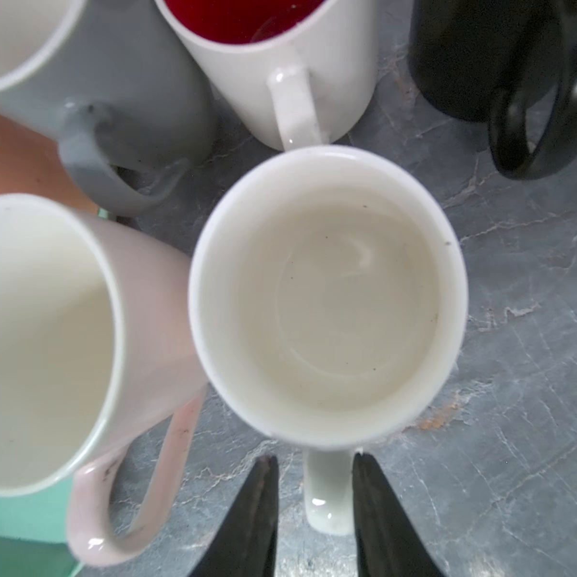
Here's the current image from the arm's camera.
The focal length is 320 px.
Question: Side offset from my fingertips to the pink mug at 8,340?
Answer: Something like 115 millimeters to the left.

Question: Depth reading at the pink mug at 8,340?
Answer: The pink mug at 8,340 sits about 120 millimeters away.

